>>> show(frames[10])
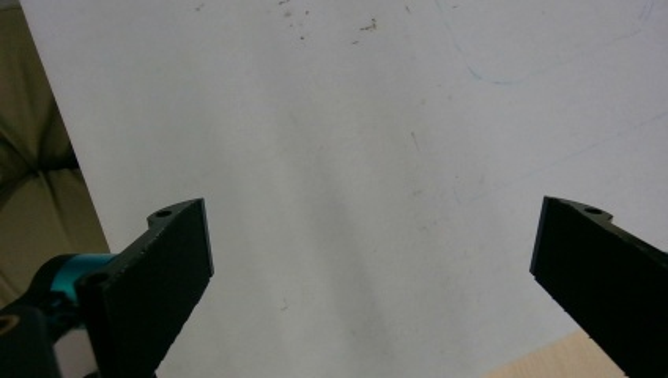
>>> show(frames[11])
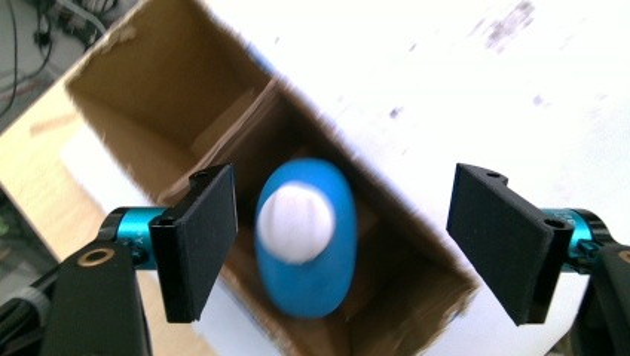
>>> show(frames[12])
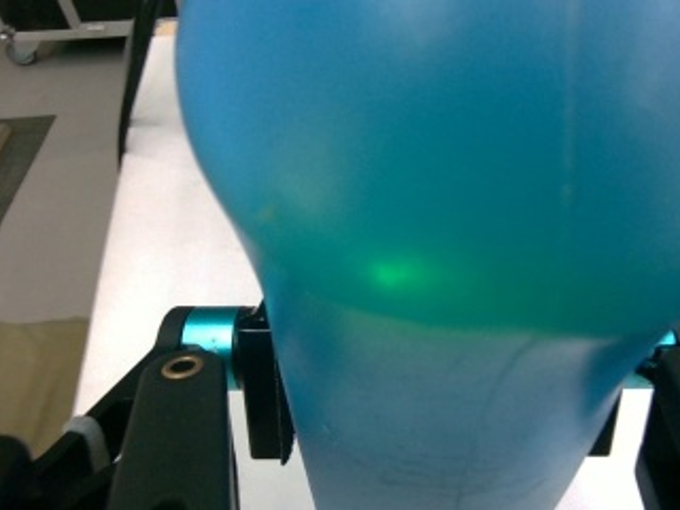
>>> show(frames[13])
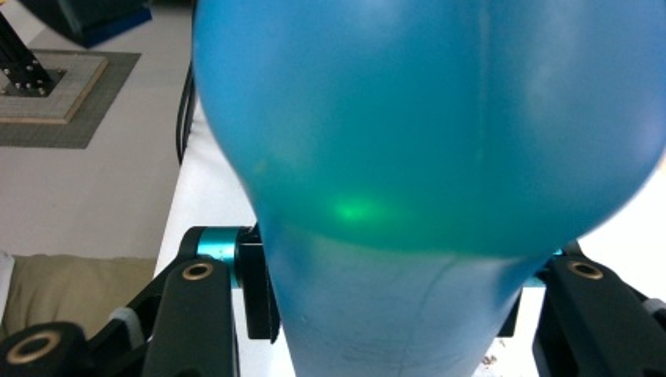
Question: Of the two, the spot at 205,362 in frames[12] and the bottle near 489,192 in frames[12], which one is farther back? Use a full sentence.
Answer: Of the spot at 205,362 in frames[12] and the bottle near 489,192 in frames[12], the camera is farther from the spot at 205,362 in frames[12].

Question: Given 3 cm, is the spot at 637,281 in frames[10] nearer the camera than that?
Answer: no

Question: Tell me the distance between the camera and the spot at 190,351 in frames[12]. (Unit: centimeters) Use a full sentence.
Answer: The spot at 190,351 in frames[12] lies at roughly 7.3 cm from the camera.

